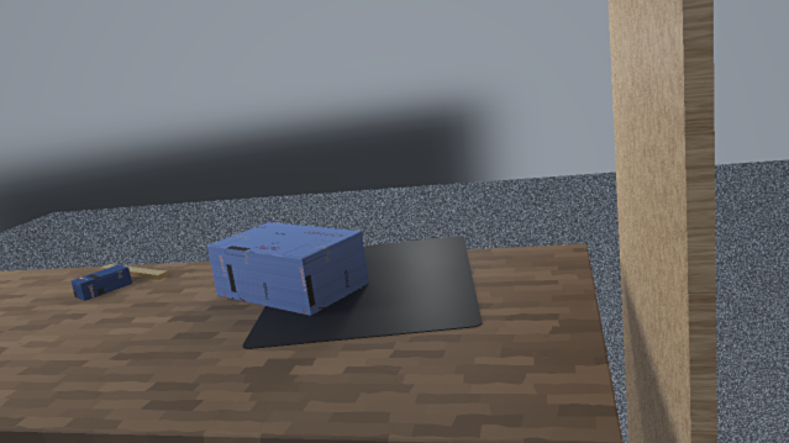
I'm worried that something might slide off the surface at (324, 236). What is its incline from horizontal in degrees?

0°

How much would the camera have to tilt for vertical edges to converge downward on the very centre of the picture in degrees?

75°

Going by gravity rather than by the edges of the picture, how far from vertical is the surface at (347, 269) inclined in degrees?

0°

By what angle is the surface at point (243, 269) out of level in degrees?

90°

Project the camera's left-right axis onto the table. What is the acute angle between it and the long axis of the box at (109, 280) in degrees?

49°

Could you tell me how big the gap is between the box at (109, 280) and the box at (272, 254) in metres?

0.221 metres

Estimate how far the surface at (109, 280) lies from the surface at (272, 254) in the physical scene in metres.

0.384 metres

